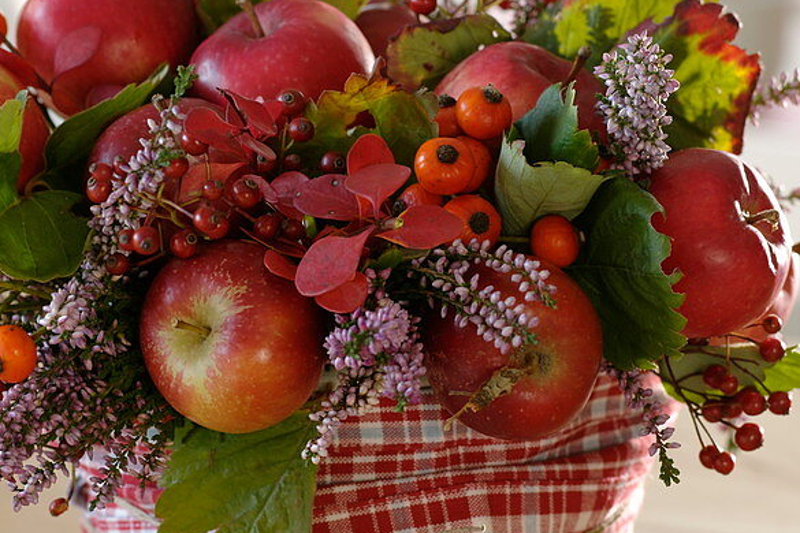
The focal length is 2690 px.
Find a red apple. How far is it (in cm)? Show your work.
Position in the image: (230, 339)
Endpoints: (166, 264), (294, 412)
Size in the image = √((294 − 166)² + (412 − 264)²) = 196 px
Actual size ≈ 5.9 cm
Distance = focal length × actual size / size in the image = 2690 × 5.9 / 196 = 81.0 cm
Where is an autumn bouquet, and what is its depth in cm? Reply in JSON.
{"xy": [334, 291], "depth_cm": 78.5}
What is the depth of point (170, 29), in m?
0.89
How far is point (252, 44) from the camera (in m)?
0.85
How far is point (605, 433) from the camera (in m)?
0.90
